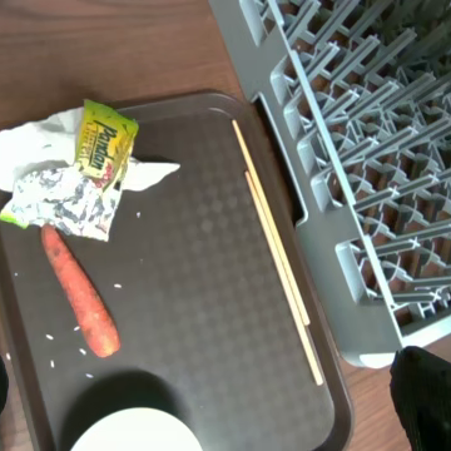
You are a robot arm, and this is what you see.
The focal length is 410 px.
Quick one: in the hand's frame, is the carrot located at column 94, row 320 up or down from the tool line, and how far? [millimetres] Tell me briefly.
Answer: You'd move 162 millimetres down.
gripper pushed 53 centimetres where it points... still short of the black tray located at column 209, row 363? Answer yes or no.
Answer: No.
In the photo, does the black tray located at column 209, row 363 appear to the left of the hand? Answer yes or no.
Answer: No.
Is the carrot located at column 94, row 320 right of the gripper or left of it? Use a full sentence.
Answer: The carrot located at column 94, row 320 lies to the gripper's left.
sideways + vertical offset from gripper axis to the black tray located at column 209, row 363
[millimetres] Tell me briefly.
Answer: Shift 10 millimetres to the right and 228 millimetres down.
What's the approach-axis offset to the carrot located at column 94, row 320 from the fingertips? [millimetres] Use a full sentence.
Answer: The remaining forward travel before the fingers are even with the carrot located at column 94, row 320 is 217 millimetres.
